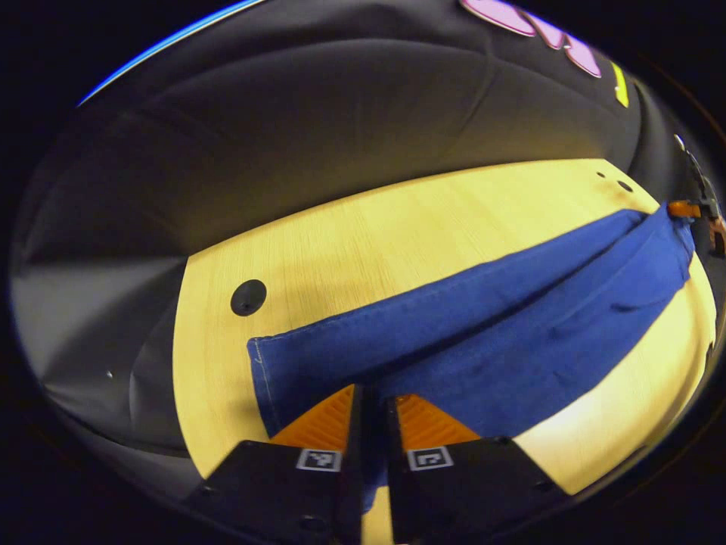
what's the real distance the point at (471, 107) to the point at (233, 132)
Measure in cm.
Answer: Approximately 26 cm
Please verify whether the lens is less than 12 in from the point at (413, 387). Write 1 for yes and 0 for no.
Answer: 1
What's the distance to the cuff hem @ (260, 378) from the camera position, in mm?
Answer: Approximately 208 mm
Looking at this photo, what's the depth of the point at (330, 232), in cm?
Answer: Approximately 30 cm
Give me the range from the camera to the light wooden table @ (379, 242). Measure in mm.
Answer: Approximately 282 mm
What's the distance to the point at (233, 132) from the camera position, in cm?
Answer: Approximately 16 cm
